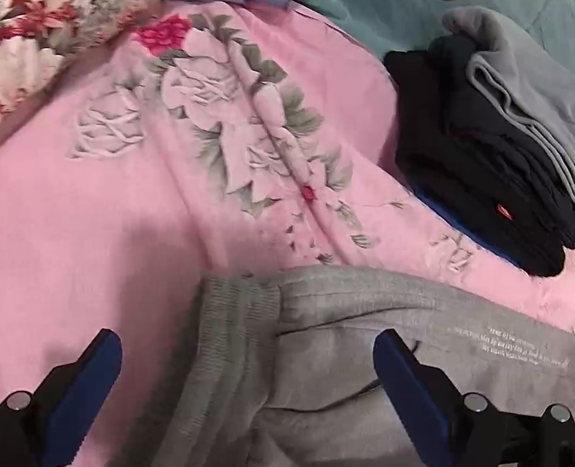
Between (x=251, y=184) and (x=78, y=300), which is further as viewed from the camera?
(x=251, y=184)

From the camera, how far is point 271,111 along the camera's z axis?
243 millimetres

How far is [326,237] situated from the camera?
22.5 centimetres

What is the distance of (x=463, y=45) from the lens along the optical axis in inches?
9.40

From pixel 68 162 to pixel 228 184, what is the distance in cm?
10.4

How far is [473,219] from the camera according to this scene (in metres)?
0.266

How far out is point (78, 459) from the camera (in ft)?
0.365

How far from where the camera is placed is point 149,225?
0.597 feet

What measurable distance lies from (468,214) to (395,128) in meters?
0.097

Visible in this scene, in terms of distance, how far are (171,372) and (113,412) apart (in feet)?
0.120

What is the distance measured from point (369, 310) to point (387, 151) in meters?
0.155

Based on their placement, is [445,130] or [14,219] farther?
[445,130]

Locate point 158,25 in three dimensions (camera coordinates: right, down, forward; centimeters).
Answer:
(-11.6, -20.0, 26.2)

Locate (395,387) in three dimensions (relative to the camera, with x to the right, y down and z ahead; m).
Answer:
(0.035, 0.047, 0.094)

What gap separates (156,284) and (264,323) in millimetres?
64

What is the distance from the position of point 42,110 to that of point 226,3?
224 mm

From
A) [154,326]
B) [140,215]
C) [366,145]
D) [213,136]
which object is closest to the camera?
[154,326]

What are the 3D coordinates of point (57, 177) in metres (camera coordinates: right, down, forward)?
(-0.137, -0.035, 0.169)

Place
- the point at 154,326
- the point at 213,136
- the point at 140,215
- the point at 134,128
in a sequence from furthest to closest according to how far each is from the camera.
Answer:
the point at 213,136 → the point at 134,128 → the point at 140,215 → the point at 154,326

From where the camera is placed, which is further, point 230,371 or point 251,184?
point 251,184

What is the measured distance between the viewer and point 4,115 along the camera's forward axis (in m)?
0.149

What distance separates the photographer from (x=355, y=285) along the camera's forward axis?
0.539 ft

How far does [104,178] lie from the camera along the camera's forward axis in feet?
0.596
